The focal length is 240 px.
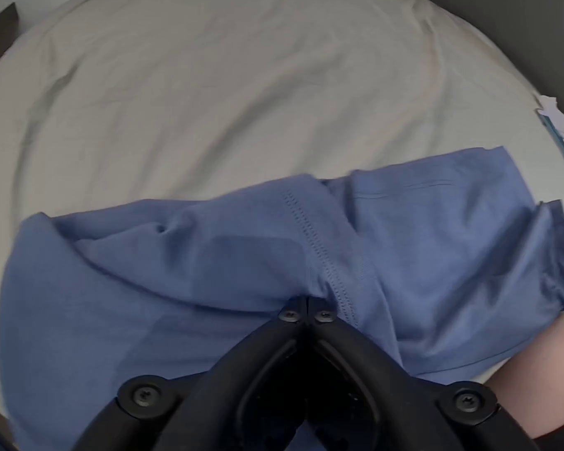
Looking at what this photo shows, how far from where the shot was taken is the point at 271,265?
119 millimetres

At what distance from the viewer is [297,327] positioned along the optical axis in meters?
0.083

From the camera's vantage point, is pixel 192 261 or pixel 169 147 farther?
pixel 169 147

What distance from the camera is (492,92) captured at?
25.7cm

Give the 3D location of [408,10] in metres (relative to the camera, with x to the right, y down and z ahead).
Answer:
(0.323, -0.566, 0.378)

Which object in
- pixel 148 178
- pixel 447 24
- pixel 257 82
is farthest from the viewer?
pixel 447 24

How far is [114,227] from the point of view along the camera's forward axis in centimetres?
13.0

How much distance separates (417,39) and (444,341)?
0.471m

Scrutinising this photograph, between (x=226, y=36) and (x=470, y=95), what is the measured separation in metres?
0.358

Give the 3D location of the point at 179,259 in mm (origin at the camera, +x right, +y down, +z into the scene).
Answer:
(-57, 20, 125)

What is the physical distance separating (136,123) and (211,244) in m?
0.134

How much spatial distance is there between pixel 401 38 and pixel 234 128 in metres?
0.356

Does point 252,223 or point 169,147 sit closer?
point 252,223

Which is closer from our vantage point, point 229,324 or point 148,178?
point 229,324

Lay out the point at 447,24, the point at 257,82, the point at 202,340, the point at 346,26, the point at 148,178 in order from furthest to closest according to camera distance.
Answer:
the point at 447,24
the point at 346,26
the point at 257,82
the point at 148,178
the point at 202,340

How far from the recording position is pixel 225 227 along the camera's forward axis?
0.128 m

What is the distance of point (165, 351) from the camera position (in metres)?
0.115

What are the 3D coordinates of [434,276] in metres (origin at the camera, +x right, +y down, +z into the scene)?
(0.097, 0.036, 0.130)

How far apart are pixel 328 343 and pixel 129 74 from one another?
0.299m

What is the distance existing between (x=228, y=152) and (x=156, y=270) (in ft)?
0.298

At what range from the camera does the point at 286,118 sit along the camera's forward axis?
17.4cm

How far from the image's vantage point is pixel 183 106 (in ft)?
0.570

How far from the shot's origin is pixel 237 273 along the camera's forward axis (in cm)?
12.1
